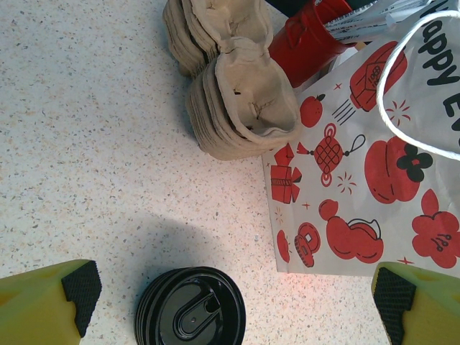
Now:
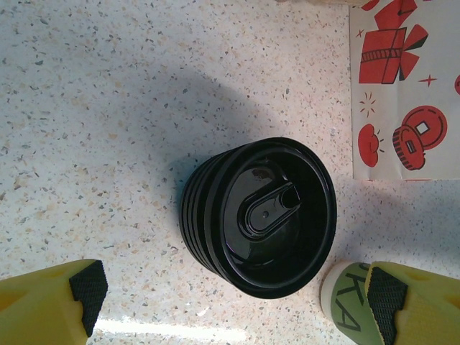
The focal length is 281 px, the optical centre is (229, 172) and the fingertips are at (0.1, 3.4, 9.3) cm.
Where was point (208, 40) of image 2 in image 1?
[154, 189]
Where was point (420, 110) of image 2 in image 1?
[305, 225]
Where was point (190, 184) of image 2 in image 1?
[141, 300]
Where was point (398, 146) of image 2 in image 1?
[298, 249]
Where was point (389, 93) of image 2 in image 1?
[288, 210]
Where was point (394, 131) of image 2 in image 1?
[295, 238]
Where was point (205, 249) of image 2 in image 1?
out of view
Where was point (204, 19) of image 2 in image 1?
[151, 175]
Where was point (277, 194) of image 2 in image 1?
[202, 303]
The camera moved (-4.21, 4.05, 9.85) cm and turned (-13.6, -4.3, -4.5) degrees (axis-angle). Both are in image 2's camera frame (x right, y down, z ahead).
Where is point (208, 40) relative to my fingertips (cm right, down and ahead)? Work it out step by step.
Same point in image 1: (154, 189)
Lens distortion: small
Without the rotation = (154, 189) rotated by (13.6, 4.3, 4.5) degrees = (177, 117)
Parallax in y = 117 - 40 = 77 px
Pixels from centre = 117 - 172 = -55 px
Depth = (focal length * move down - pixels from centre * move ahead) / parallax = (281 * 4.05 - (-55) * 9.85) / 77 = (1138.05 - (-541.75)) / 77 = 1679.8 / 77 = 21.8 cm
Right of the camera = (x - centre x) * depth / focal length = (208 - 229) * 21.8 / 281 = -1.6 cm
Down from the camera = (y - centre y) * depth / focal length = (40 - 172) * 21.8 / 281 = -10.2 cm
Offset = (right, down, depth) - fingertips = (-1.6, -10.2, 21.8) - (0.1, 3.4, 9.3) = (-1.7, -13.6, 12.5) cm
Between the fingers? no
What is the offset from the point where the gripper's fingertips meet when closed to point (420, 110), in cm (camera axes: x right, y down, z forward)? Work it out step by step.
Same point in image 1: (305, 225)
Lens distortion: small
Without the rotation = (305, 225) rotated by (13.6, 4.3, 4.5) degrees = (325, 165)
Parallax in x = 325 - 420 = -95 px
Pixels from centre = 325 - 229 = 96 px
Depth = (focal length * move right - pixels from centre * move ahead) / parallax = (281 * (-4.21) - 96 * 9.85) / (-95) = (-1183.01 - 945.6) / (-95) = -2128.61 / (-95) = 22.4 cm
Right of the camera: about 15.4 cm
Down from the camera: about -5.0 cm
Offset = (right, down, depth) - fingertips = (15.4, -5.0, 22.4) - (0.1, 3.4, 9.3) = (15.3, -8.4, 13.1) cm
Between the fingers? no
